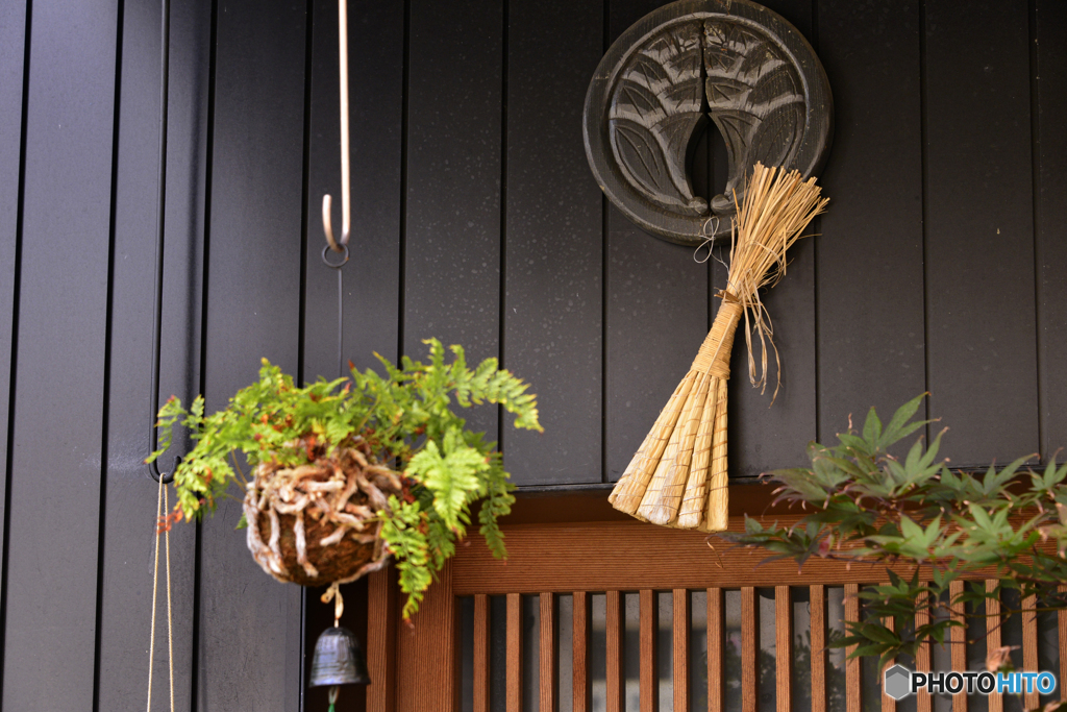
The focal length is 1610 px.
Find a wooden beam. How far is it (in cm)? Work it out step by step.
Location: (619, 554)
Edge pixels: (452, 559), (1050, 549)
Apparent size = sqrt((1050 - 452)^2 + (559 - 549)^2) = 598 px
Real size ≈ 80.5 cm
Depth = focal length * real size / apparent size = 1610 * 80.5 / 598 = 216.7 cm
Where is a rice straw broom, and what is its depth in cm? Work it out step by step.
Location: (701, 397)
Edge pixels: (660, 522), (794, 173)
Apparent size = sqrt((794 - 660)^2 + (522 - 173)^2) = 374 px
Real size ≈ 45.6 cm
Depth = focal length * real size / apparent size = 1610 * 45.6 / 374 = 196.3 cm
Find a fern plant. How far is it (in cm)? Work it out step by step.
Location: (372, 436)
Edge pixels: (162, 439), (539, 430)
Apparent size = sqrt((539 - 162)^2 + (439 - 430)^2) = 377 px
Real size ≈ 39.7 cm
Depth = focal length * real size / apparent size = 1610 * 39.7 / 377 = 169.5 cm
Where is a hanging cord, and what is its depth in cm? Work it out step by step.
Location: (339, 302)
Edge pixels: (341, 246), (343, 374)
Apparent size = sqrt((343 - 341)^2 + (374 - 246)^2) = 128 px
Real size ≈ 15.1 cm
Depth = focal length * real size / apparent size = 1610 * 15.1 / 128 = 189.9 cm
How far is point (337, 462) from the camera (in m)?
1.660
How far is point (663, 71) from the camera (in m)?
2.039
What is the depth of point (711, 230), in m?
1.998
